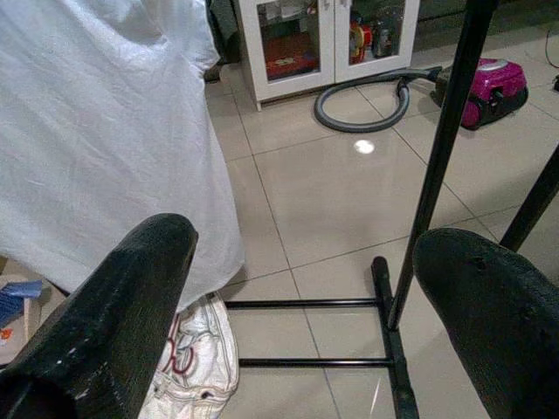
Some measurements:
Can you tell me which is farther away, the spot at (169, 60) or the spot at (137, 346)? The spot at (169, 60).
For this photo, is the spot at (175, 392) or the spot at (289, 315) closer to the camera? The spot at (175, 392).
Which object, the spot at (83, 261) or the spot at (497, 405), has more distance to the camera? The spot at (83, 261).
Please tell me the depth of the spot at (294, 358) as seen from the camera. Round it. 78 cm.
